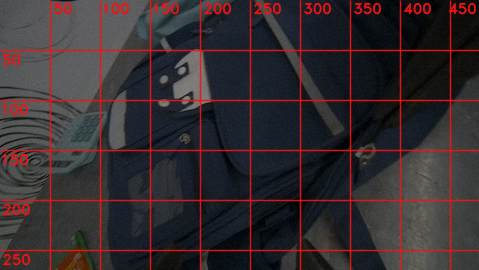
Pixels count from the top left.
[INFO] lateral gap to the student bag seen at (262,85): Right 31 mm
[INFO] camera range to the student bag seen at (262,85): 217 mm
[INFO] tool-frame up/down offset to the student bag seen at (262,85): Up 43 mm
